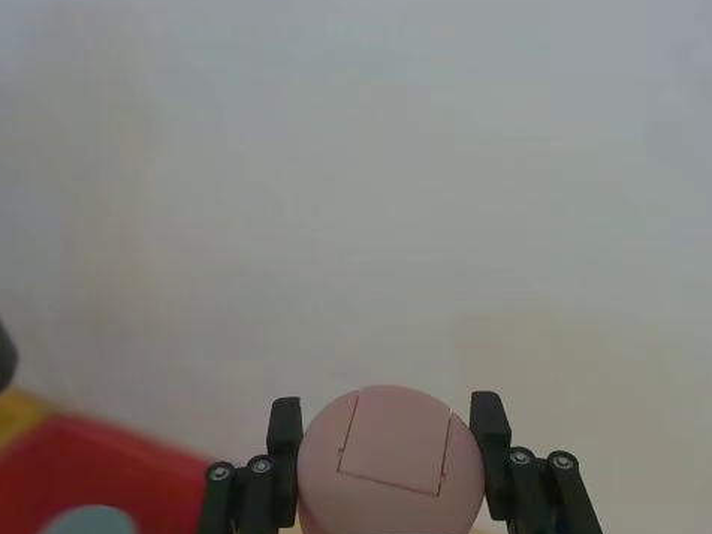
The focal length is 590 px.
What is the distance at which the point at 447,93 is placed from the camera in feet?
0.860

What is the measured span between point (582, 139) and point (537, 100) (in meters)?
0.025

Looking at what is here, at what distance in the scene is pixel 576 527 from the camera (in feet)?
0.424

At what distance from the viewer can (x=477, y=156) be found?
269 millimetres

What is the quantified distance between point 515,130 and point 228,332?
0.198 m

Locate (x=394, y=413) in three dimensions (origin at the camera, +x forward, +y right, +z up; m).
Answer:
(0.163, 0.011, -0.041)

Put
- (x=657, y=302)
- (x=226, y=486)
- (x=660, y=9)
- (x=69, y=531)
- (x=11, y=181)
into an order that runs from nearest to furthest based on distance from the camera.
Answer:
(x=226, y=486) < (x=660, y=9) < (x=657, y=302) < (x=69, y=531) < (x=11, y=181)

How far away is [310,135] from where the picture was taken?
289 mm

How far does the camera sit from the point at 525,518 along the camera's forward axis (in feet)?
0.444

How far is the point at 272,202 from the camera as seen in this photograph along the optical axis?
0.309 meters

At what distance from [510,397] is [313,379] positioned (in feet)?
0.371

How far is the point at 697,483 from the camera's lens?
29.8cm

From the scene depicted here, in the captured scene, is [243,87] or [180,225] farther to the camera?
[180,225]

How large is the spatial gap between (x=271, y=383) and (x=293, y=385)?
0.048ft

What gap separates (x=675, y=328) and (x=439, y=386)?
121 mm

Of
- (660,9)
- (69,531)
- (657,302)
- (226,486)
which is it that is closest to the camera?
(226,486)

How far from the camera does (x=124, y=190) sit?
0.333m

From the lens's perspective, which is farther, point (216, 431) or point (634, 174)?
point (216, 431)

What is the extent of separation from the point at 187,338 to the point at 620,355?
0.799ft

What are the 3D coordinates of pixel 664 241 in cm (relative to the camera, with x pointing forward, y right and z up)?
(25.8, 13.6, 1.1)

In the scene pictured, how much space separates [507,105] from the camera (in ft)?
0.842

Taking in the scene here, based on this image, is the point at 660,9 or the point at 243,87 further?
the point at 243,87

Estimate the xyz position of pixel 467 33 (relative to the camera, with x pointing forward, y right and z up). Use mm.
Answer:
(250, 47, 98)
